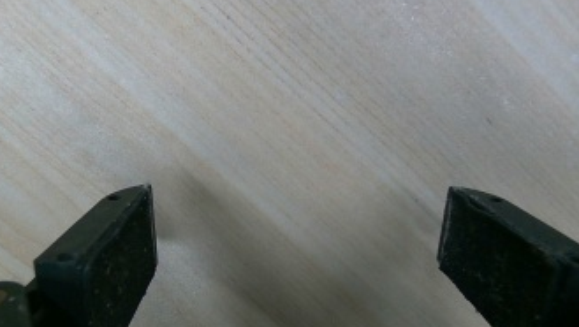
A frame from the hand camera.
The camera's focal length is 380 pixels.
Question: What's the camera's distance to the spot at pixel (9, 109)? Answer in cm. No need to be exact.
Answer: It's 11 cm away.

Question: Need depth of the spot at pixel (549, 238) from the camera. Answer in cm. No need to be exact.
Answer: Maybe 7 cm.

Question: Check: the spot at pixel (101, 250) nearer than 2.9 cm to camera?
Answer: No.

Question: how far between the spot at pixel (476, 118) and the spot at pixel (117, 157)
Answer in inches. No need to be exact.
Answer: I get 4 in.

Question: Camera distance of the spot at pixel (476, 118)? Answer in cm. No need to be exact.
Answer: The spot at pixel (476, 118) sits about 12 cm away.

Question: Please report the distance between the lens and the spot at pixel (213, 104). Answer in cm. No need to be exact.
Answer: Around 12 cm.

